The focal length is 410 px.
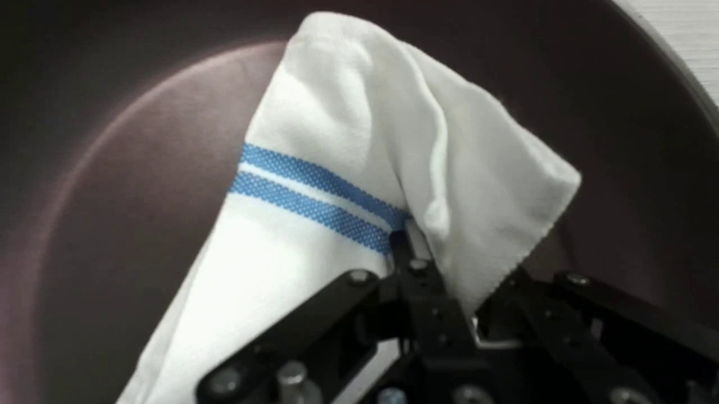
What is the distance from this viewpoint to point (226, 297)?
155mm

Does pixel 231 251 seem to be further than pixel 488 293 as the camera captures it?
Yes

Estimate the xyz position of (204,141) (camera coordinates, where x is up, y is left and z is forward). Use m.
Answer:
(0.028, 0.069, 0.185)

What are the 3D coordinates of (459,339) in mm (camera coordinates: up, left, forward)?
(-29, -22, 89)

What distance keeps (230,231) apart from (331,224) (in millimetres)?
40

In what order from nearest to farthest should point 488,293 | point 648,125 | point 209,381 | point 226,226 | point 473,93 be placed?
point 209,381
point 488,293
point 473,93
point 226,226
point 648,125

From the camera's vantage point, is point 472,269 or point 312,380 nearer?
point 312,380

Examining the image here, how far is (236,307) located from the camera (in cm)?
15.4

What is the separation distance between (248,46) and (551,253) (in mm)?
177

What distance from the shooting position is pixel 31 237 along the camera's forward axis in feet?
0.533

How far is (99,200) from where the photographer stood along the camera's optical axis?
17.2cm

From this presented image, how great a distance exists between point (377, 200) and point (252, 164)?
5.3 centimetres

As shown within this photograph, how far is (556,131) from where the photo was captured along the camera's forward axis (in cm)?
21.1

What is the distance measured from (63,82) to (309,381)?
0.527 feet

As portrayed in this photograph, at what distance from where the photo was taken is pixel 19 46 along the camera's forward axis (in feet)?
0.500

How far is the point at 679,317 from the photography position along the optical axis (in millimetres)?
107

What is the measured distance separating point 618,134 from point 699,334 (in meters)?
0.120

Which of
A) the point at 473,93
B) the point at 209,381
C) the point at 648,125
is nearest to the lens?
the point at 209,381

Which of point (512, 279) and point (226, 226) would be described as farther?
point (226, 226)

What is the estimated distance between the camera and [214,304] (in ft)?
0.503

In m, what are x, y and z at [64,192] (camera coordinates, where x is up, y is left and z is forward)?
(0.005, 0.121, 0.170)

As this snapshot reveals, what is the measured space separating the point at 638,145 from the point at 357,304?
0.161 metres

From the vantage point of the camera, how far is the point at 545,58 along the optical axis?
0.195 metres
